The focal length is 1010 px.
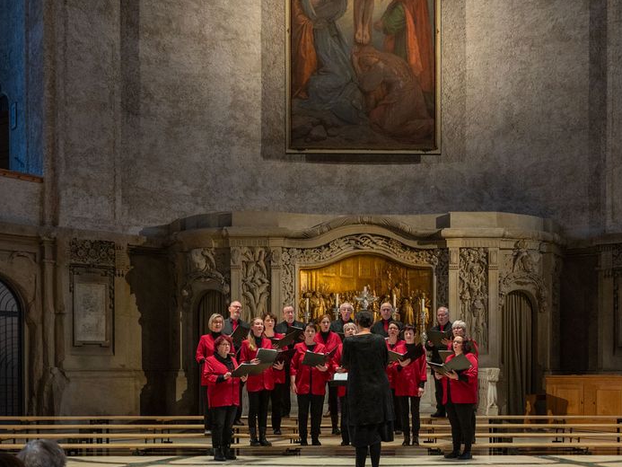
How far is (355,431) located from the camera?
870cm

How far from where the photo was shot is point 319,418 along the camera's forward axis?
12584mm

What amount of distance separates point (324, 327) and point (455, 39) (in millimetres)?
10916

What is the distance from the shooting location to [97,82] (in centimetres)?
1994

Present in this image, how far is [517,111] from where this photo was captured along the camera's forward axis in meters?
20.9

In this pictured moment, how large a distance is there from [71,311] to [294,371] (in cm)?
712

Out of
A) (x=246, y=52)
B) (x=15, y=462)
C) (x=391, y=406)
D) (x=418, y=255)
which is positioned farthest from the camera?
(x=246, y=52)

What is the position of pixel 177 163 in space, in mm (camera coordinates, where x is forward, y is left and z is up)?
(20794, 2693, 1419)

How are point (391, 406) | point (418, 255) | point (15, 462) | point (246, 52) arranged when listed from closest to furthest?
1. point (15, 462)
2. point (391, 406)
3. point (418, 255)
4. point (246, 52)

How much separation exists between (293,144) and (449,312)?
5.47m

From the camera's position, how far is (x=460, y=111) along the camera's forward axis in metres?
21.5

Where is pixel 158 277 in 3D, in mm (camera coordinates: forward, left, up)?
(20014, 2968, -872)

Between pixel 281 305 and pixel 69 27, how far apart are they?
22.1 feet

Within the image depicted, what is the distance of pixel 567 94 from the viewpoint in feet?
66.8

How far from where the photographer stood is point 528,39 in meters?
20.9

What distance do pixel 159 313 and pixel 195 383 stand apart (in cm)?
170

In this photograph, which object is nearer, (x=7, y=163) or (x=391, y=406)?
(x=391, y=406)

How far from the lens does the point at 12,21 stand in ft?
67.6

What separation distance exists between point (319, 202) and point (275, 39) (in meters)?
3.67

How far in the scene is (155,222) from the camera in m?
20.4

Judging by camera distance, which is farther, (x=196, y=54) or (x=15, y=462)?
(x=196, y=54)

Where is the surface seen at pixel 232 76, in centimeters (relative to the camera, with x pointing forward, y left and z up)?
(2136, 163, 325)

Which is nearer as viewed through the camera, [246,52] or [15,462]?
[15,462]
